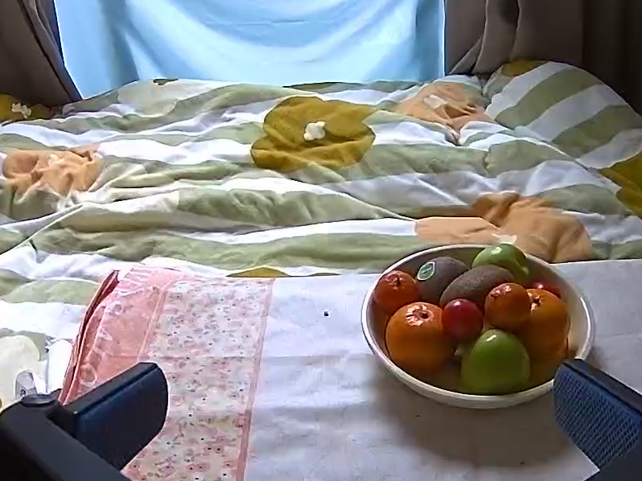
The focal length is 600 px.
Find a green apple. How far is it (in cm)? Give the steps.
Location: (495, 367)
Endpoints: (495, 330), (495, 393)
Size in pixels = 393 - 330 = 63 px
Actual size ≈ 4.8 cm
Distance from the camera = focal length * actual size / size in pixels = 600 * 4.8 / 63 = 45.7 cm
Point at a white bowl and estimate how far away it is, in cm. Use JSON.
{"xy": [580, 317], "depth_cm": 49.4}
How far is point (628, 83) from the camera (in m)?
1.528
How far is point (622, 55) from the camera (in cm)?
150.0
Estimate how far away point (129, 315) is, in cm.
55.4
